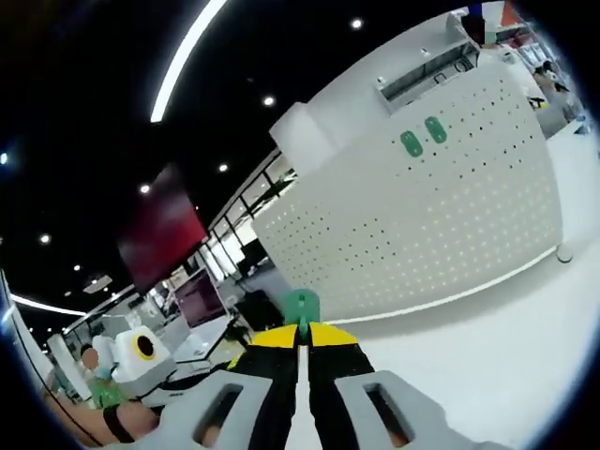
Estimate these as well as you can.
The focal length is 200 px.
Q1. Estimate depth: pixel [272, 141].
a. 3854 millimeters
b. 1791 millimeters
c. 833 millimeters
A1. a

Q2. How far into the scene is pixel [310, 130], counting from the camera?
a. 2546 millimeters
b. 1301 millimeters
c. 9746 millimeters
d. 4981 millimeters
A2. a

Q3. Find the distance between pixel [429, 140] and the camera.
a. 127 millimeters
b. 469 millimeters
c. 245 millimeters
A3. c

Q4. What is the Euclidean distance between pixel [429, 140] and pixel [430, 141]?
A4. 2 millimeters

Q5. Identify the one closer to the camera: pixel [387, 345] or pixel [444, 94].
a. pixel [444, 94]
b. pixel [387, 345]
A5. a

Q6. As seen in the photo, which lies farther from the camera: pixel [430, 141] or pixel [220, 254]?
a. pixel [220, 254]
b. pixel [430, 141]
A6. a

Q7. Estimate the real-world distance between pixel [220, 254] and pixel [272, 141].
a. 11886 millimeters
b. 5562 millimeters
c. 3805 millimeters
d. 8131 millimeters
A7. c

